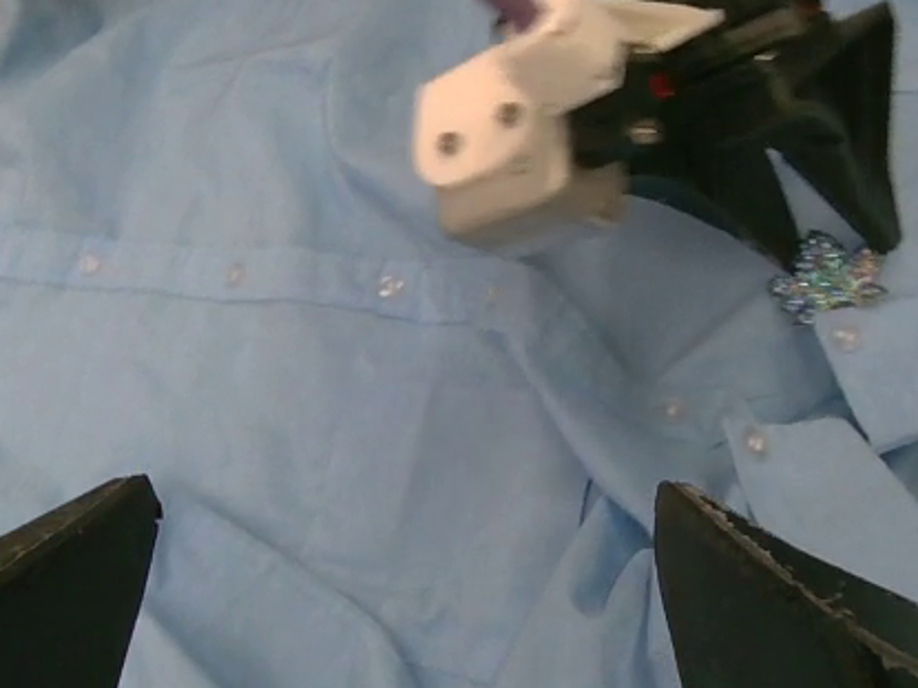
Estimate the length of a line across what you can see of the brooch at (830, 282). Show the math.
True size ≈ 2.8 cm
Edge pixels: (799, 251), (854, 306)
Size in pixels = √((854 - 799)² + (306 - 251)²) = 78 px
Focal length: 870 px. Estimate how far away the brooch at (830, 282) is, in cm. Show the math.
Depth = focal length · true size / size in pixels = 870 · 2.8 / 78 = 31.2 cm
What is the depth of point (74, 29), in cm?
51.4
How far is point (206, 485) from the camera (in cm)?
38.1
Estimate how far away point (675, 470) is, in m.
0.294
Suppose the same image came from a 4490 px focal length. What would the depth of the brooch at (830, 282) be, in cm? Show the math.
Depth = focal length · true size / size in pixels = 4490 · 2.8 / 78 = 161.2 cm
